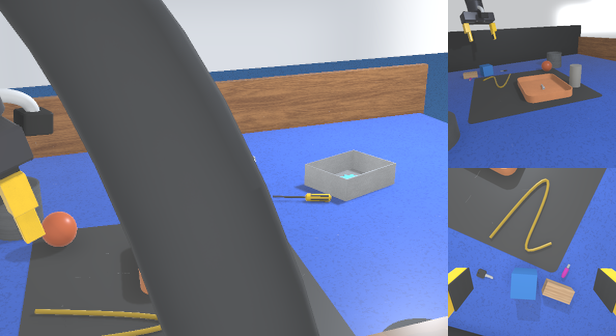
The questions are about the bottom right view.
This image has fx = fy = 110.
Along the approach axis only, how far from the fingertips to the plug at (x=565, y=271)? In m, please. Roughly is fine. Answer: ~0.16 meters
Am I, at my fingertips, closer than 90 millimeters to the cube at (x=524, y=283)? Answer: No
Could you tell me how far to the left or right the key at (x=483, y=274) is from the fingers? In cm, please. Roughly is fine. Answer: 12 centimeters left
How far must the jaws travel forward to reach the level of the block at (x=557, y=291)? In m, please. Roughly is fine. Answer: ~0.13 meters
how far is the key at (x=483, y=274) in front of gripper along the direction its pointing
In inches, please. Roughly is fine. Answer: ~6 inches
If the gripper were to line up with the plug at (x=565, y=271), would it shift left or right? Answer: Right
